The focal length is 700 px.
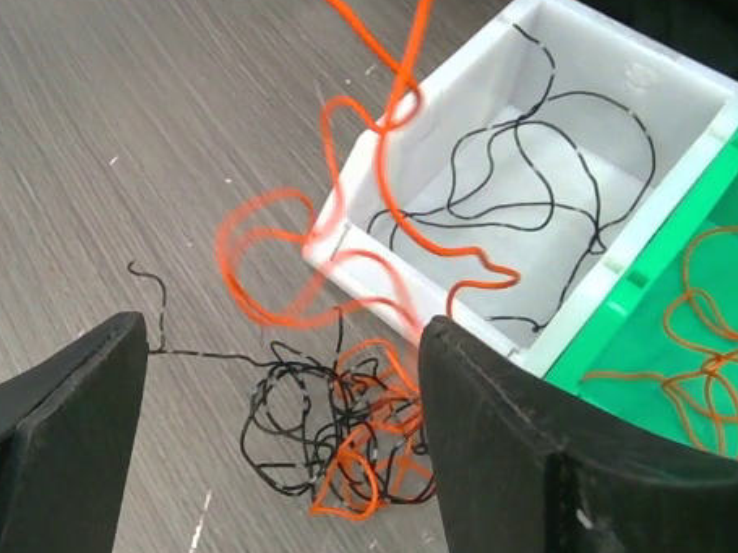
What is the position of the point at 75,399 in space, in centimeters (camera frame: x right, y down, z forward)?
(-4.2, 1.8, 9.8)

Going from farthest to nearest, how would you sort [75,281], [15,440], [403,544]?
1. [75,281]
2. [403,544]
3. [15,440]

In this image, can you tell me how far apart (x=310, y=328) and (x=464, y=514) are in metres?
0.238

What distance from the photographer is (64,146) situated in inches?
15.53

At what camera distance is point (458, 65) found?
1.093 ft

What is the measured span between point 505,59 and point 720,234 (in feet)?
0.474

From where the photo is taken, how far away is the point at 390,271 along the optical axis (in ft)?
1.046

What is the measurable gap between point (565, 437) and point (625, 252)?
0.219m

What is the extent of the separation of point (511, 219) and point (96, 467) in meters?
0.302

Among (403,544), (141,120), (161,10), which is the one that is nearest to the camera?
(403,544)

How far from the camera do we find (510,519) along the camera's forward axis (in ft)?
0.305

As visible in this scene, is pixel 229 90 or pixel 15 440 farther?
pixel 229 90

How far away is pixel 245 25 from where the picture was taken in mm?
450

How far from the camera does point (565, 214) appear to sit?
38.4 cm

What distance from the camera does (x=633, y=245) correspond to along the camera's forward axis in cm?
28.9

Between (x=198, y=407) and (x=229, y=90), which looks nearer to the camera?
(x=198, y=407)

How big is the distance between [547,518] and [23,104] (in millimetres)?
424

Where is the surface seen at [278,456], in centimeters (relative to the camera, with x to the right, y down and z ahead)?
(-4.2, 8.1, 31.8)

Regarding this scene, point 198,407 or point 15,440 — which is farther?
point 198,407

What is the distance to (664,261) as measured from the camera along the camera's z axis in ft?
0.934

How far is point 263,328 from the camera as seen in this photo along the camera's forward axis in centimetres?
34.7

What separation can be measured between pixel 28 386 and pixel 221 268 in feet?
0.881

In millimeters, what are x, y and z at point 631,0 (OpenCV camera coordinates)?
(153, -162, 422)
